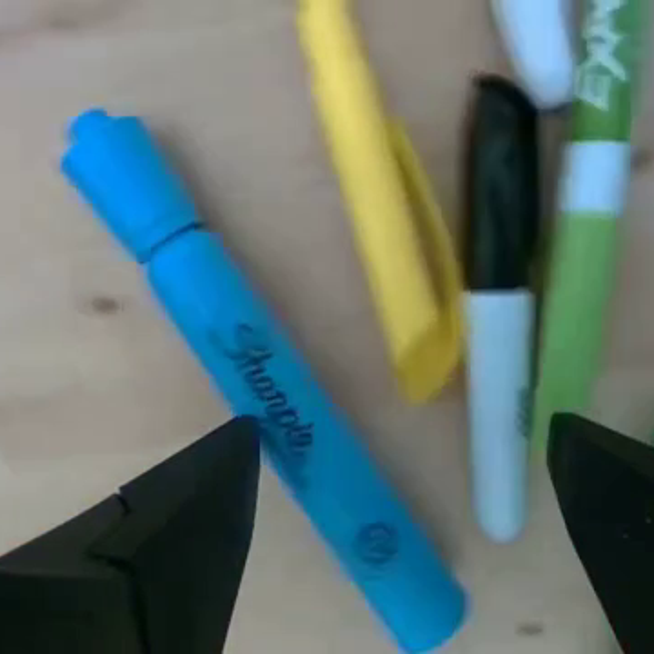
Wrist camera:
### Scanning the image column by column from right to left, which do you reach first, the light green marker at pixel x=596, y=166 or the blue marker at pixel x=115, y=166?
The light green marker.

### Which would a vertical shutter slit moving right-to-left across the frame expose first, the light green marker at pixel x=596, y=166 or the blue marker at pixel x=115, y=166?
The light green marker.

